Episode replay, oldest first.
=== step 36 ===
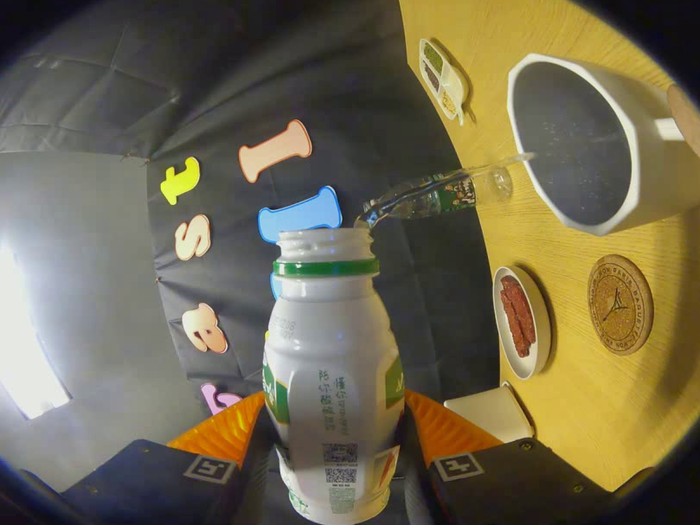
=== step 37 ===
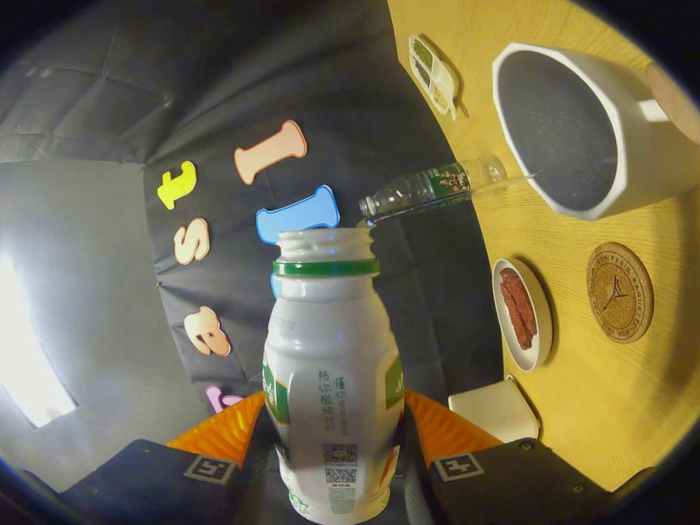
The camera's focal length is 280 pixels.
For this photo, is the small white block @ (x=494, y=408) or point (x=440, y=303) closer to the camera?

the small white block @ (x=494, y=408)

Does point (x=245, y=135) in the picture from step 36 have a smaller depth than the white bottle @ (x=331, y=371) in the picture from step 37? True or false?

false

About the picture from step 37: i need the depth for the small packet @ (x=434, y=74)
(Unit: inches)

14.8 in

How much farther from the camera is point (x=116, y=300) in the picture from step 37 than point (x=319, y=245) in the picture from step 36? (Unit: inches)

37.2 in

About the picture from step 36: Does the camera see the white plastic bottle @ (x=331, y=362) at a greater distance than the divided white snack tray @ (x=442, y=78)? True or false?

false

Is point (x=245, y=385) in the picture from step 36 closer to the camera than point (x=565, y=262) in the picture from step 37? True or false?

false

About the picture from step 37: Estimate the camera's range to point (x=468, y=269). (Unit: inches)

26.3 in

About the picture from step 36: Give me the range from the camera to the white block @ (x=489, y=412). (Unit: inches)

14.4 in

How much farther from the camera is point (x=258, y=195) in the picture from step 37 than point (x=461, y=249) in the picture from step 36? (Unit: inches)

5.9 in

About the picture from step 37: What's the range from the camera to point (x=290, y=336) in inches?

3.5 in

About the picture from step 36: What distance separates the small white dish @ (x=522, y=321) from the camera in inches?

13.3 in

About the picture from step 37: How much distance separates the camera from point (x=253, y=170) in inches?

32.0 in

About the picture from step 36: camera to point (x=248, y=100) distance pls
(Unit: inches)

29.7 in

